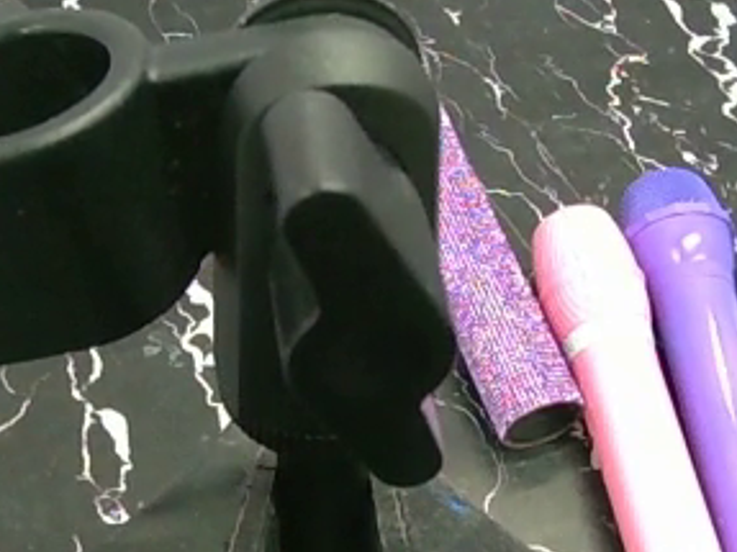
[request] Where along the depth axis is the point at [260, 204], counting from the camera (inches)? A rough figure will do. Leave out the unit.
[reply] 3
[request] What is the true 3D distance from the point at [44, 160] to the point at [545, 332] (inches)? A rough figure will do. Leave out the unit.
[reply] 14
[request] need distance the point at [537, 319] to the point at [617, 548]
In inches, please. A rough figure will do. Leave out the unit.
[reply] 4
